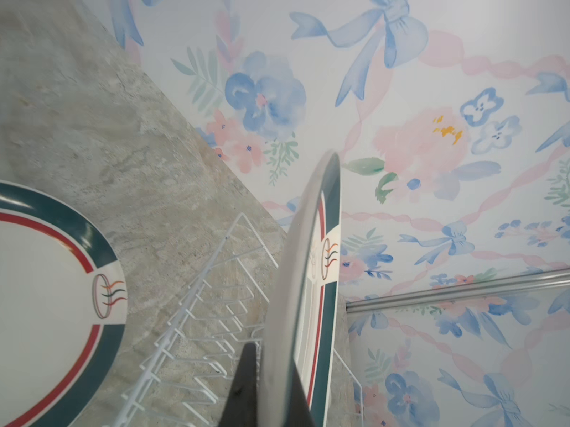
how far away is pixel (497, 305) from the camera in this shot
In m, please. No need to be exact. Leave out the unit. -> 0.78
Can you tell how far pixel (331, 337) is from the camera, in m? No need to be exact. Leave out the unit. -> 0.20
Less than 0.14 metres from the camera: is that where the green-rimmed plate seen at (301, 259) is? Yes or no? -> Yes
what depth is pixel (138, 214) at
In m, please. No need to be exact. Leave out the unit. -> 0.31
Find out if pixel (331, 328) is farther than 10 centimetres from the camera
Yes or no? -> Yes
